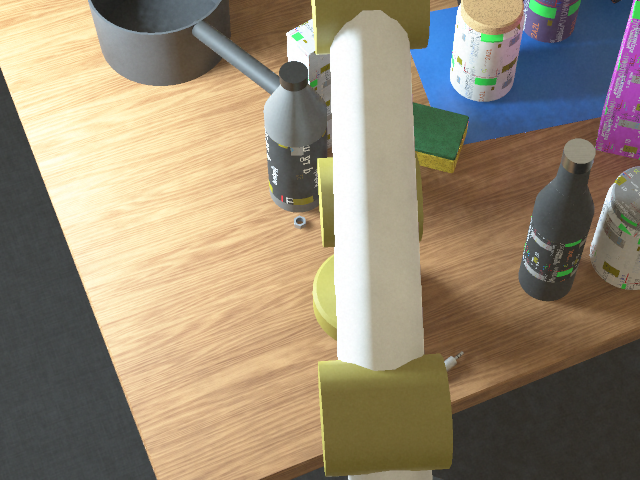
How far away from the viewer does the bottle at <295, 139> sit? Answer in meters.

1.33 meters

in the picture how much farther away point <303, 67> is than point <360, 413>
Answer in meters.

0.38 meters

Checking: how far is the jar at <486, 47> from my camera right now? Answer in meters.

1.44 meters

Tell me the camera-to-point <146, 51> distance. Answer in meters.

1.49 meters

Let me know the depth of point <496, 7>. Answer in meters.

1.43 meters

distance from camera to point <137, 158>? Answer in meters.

1.48 meters

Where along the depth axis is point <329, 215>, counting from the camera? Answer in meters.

1.16 meters

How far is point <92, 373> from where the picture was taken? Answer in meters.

2.23 meters

